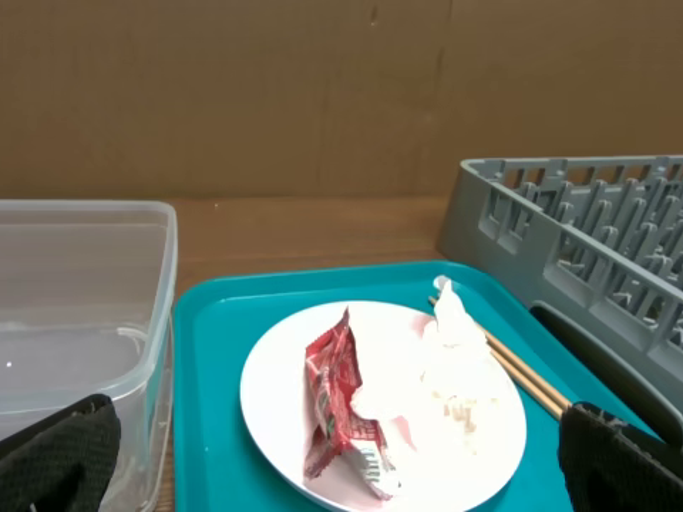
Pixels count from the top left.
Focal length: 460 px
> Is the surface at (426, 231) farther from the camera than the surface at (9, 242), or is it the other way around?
the surface at (426, 231)
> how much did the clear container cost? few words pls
Can't tell from the photo.
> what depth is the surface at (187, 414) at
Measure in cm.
28.9 cm
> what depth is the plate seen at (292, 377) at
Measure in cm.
32.6 cm
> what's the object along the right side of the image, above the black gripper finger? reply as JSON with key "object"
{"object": "grey plastic dish rack"}
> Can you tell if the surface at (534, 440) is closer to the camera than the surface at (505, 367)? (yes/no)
yes
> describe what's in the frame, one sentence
A teal tray holds a white plate with a red wrapper and crumpled white tissue on it plus wooden chopsticks beside it, with a clear plastic container on the left and a grey rack on the right.
